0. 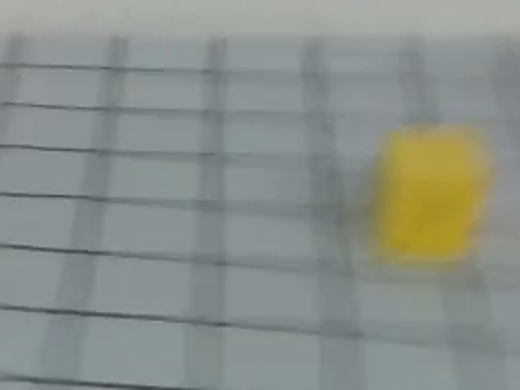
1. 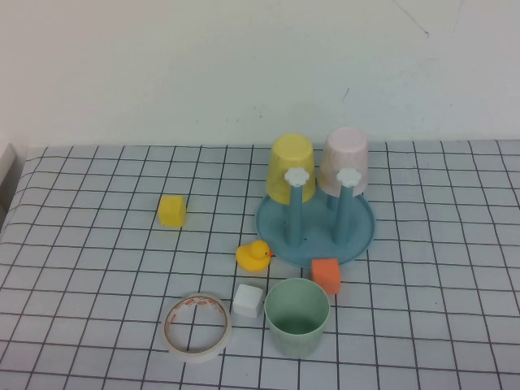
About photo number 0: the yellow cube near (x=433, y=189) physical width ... 1.7 inches
